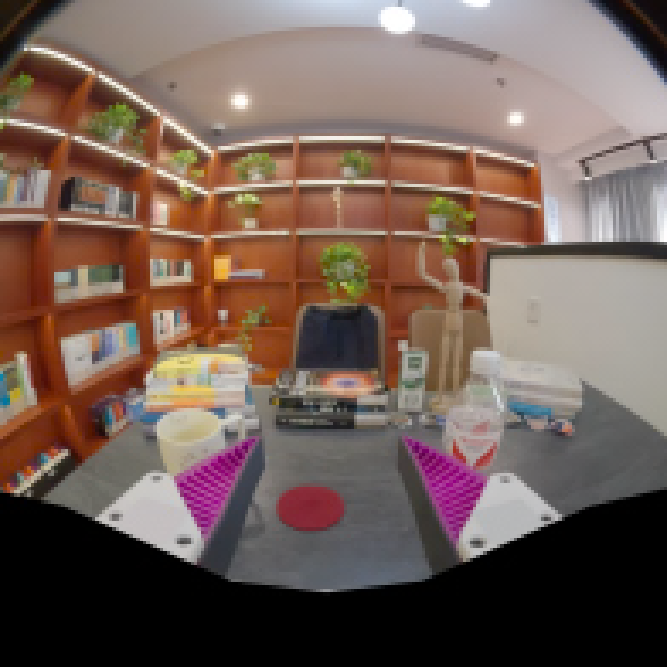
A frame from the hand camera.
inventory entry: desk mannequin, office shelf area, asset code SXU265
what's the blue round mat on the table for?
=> the round mat is red, not blue
What's the as-the-crow-flies distance from the surface at 90,399 to the grey table located at 355,549?
=> approximately 1.80m
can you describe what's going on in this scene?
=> a gripper with purple ribbed fingers is reaching over a dark grey table that holds a mug, a bottle, stacks of books and a mannequin figure. behind it are chairs and big reddish-brown shelves with books and green plants. there are lights on the ceiling and a curtain off to the right.
Compute the depth of the grey table located at 355,549 in camera coordinates.
=> approximately 0.27m
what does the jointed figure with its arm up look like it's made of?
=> it looks like it's made of wood.
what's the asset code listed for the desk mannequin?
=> the asset code listed is SXU265.
